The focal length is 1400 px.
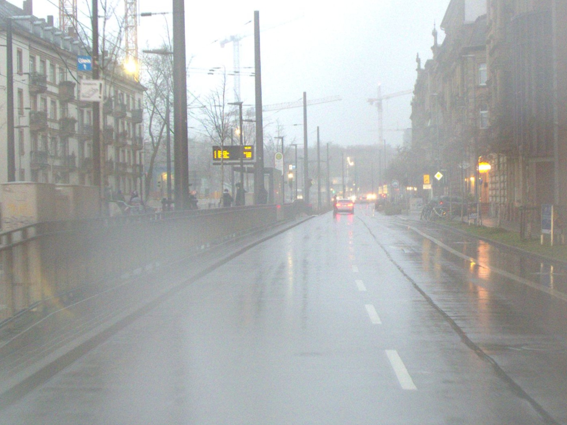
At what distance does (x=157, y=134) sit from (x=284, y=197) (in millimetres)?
46943

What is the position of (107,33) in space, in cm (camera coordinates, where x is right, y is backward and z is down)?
(-247, -1966, -250)

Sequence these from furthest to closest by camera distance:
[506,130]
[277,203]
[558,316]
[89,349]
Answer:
1. [277,203]
2. [506,130]
3. [558,316]
4. [89,349]

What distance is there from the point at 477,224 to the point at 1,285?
213 ft

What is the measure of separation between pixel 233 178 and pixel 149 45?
27823mm

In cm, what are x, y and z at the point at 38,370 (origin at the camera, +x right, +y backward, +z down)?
(-209, -1193, 134)

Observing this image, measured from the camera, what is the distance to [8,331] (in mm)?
12661

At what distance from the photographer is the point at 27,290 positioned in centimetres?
1370

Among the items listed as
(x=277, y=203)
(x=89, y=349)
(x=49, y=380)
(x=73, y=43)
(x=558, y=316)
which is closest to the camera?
(x=49, y=380)

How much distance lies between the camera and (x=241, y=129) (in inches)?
1880

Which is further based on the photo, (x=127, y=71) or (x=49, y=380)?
(x=127, y=71)

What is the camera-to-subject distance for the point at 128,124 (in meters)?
19.8

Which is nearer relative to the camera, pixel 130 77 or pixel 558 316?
pixel 130 77

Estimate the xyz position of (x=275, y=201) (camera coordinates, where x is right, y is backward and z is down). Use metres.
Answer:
(-0.33, -61.38, -0.48)

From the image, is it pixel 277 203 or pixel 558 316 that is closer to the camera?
pixel 558 316

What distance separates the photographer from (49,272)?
1470 cm

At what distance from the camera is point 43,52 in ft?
64.5

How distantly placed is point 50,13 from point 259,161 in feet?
121

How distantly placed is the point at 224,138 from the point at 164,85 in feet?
90.7

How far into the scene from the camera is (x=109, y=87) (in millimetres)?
19745

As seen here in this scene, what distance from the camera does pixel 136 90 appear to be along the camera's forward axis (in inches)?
779

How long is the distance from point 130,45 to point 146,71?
0.43 meters

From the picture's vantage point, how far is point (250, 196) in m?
54.5
